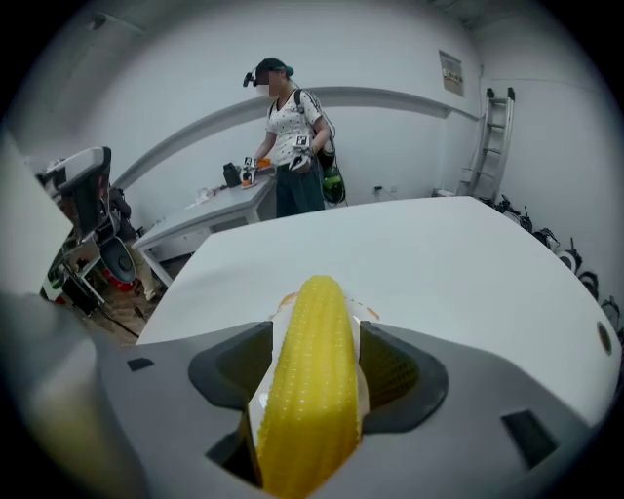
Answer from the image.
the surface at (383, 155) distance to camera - 1388mm.
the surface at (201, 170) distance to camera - 1315mm.
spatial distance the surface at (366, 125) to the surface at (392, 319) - 1785mm.
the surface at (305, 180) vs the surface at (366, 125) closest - The surface at (305, 180).
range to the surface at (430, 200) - 333mm.
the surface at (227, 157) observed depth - 1294mm.
